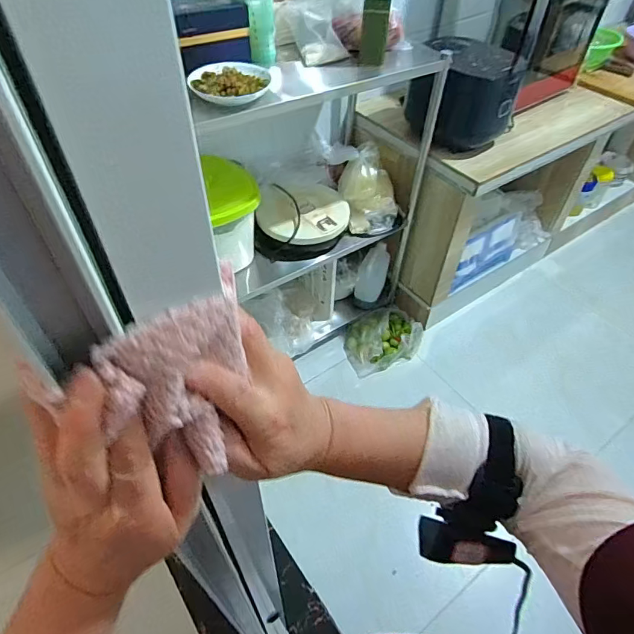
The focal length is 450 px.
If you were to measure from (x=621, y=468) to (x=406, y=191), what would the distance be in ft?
3.75

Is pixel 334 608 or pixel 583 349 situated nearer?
pixel 334 608

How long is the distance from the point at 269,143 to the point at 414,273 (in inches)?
26.71

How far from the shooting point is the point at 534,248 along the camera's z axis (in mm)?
1912

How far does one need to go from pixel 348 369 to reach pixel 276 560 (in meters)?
0.68

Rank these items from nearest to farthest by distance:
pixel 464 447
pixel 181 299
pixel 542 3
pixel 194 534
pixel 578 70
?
1. pixel 181 299
2. pixel 464 447
3. pixel 194 534
4. pixel 542 3
5. pixel 578 70

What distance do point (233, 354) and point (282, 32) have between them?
112.6 centimetres

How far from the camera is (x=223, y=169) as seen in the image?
118.1cm

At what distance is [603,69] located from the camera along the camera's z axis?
170.9 cm

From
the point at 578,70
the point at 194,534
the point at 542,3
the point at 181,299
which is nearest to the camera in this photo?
the point at 181,299

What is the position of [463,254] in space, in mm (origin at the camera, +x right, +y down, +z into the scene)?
(502, -214, 1551)

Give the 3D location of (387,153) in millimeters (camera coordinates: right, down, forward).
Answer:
(236, -546, 1505)

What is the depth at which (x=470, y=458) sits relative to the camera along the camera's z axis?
1.050 ft

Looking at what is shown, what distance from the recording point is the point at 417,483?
1.046ft

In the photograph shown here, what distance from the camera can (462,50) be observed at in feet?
4.17

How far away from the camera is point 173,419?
0.669ft

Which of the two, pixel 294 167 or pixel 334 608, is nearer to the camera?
pixel 334 608

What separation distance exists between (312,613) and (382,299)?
108.0 cm

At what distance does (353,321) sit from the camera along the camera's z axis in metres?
1.71

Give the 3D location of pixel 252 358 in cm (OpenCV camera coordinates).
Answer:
(-3.7, 2.4, 25.9)

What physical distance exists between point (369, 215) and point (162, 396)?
1.30 meters

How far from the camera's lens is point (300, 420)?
284 mm
